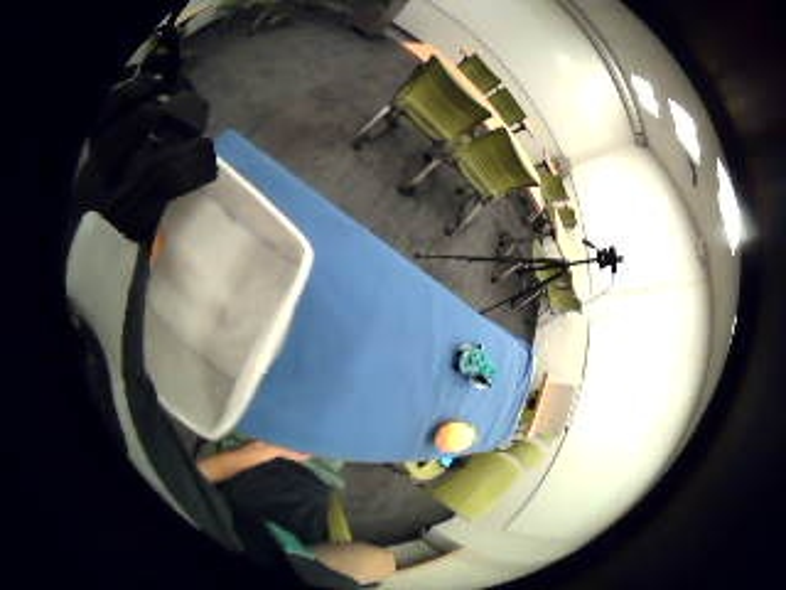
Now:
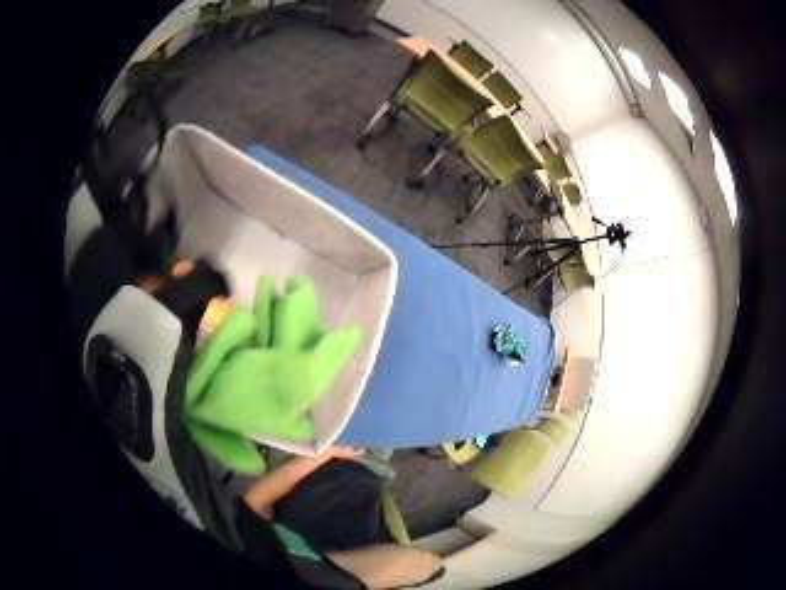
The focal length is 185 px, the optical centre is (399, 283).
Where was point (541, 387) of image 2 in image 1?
[513, 411]
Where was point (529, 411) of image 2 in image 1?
[498, 432]
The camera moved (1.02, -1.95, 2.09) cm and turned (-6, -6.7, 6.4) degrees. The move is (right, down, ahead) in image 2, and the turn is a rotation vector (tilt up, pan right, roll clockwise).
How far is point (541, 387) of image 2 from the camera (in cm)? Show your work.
Same point in image 1: (513, 411)
Lens distortion: too large to triangulate
Depth ≈ 61.8 cm
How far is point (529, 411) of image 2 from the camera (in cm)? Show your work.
Same point in image 1: (498, 432)
Lens distortion: too large to triangulate
Depth ≈ 57.5 cm
